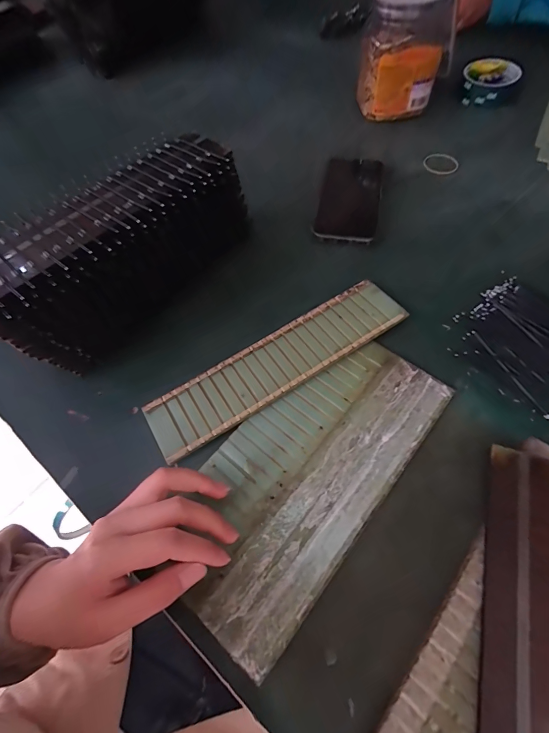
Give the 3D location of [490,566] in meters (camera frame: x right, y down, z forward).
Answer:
(0.153, 0.142, 0.247)

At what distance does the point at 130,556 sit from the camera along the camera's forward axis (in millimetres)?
210

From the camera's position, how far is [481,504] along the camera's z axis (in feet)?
0.888

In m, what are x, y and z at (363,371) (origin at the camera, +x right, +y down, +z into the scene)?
(0.086, 0.005, 0.335)

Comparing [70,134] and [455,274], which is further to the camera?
[70,134]

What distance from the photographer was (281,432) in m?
0.308

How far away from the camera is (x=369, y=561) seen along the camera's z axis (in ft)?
0.848

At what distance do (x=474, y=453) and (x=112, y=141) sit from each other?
37.02 inches

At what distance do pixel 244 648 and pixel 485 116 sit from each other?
2.443 ft

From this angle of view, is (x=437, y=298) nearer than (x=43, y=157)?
Yes

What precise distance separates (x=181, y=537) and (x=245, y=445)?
9.9 centimetres

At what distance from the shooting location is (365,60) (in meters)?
0.509

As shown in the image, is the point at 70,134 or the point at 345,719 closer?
the point at 345,719

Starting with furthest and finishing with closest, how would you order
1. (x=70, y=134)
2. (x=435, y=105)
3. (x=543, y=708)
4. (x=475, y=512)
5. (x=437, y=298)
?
(x=70, y=134), (x=435, y=105), (x=437, y=298), (x=475, y=512), (x=543, y=708)

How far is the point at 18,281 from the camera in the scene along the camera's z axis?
0.262 meters

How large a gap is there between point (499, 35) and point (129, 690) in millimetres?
1054

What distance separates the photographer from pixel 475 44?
60.7 cm

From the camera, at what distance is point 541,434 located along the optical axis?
295mm

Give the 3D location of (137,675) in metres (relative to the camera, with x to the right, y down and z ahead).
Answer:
(-0.134, 0.302, 0.341)

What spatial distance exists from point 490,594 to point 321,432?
0.160m

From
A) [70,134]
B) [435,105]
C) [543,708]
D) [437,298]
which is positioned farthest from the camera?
[70,134]

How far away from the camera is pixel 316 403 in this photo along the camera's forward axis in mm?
321

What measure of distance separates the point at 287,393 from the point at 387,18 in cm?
53.6
